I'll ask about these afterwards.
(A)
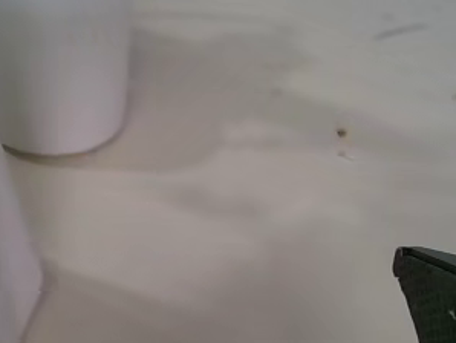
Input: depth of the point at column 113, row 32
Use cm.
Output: 25 centimetres
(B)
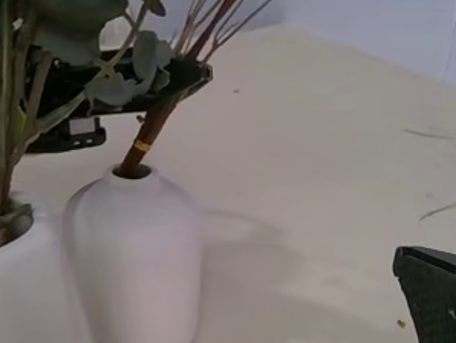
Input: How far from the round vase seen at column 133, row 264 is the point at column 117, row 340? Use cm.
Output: 5 centimetres
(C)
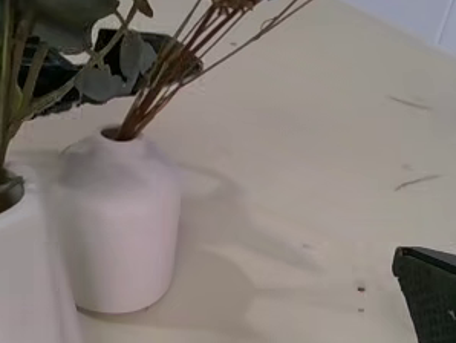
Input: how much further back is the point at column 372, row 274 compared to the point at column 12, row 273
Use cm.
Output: 23 centimetres
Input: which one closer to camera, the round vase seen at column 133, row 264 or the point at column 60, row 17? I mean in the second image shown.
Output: The point at column 60, row 17
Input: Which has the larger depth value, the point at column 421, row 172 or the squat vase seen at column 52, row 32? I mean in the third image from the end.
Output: The point at column 421, row 172
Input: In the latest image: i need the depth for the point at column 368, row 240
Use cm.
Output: 42 centimetres
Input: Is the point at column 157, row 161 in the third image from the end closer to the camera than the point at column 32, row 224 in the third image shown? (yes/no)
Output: No
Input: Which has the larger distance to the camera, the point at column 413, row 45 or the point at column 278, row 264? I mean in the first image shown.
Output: The point at column 413, row 45
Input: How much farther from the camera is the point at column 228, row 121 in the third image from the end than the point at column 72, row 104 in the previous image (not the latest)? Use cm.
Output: 17 centimetres
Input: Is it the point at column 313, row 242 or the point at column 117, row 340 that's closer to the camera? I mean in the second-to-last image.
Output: The point at column 117, row 340
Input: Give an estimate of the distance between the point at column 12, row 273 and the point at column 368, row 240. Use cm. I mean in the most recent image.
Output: 31 centimetres
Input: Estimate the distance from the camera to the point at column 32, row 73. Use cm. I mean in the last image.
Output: 16 centimetres
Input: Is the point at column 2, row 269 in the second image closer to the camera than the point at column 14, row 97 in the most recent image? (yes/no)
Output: Yes
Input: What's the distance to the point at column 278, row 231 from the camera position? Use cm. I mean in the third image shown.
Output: 41 centimetres
